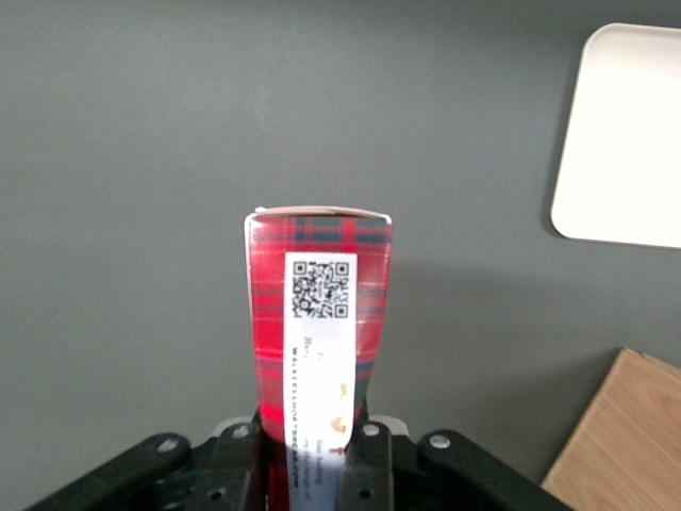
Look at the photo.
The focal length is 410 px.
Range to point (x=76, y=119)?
Approximately 533 mm
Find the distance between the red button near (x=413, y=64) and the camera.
Not in this picture
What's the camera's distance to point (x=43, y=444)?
Approximately 644 mm
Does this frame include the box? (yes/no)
Yes
